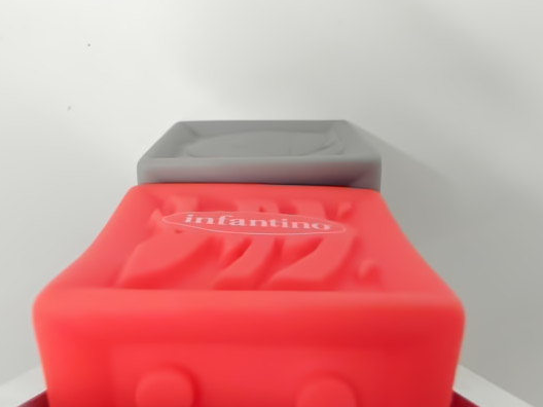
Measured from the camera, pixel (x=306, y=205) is 4.0 inches away.
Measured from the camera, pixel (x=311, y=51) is 6.2 inches away.
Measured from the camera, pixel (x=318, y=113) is 6.4 inches away.
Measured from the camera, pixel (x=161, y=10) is 6.0 inches away.
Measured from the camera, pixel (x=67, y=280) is 2.8 inches away.
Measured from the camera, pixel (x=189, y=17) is 6.1 inches away.
